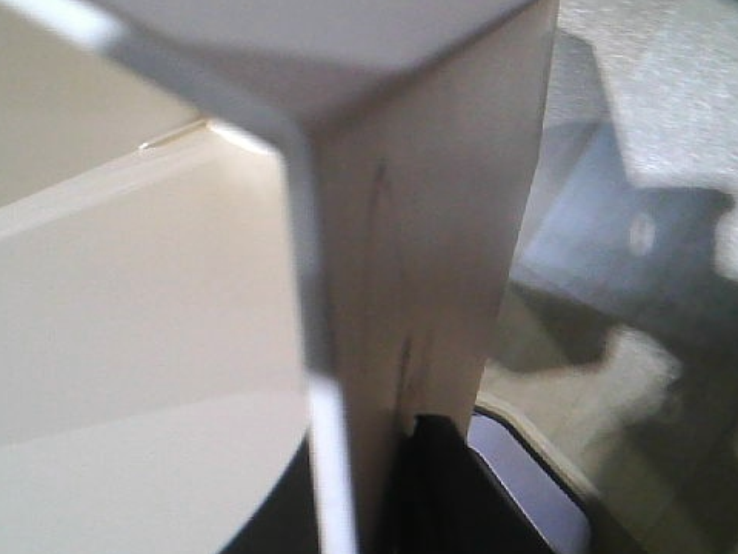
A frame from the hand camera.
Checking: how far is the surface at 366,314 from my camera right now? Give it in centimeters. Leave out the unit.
8.9

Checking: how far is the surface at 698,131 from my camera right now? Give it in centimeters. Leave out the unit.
59.8

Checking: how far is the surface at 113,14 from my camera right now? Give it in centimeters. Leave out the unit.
7.1

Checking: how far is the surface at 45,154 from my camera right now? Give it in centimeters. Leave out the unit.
41.8

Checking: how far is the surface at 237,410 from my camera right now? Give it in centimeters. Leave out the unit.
29.9

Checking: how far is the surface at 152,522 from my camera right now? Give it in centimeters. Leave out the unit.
24.6

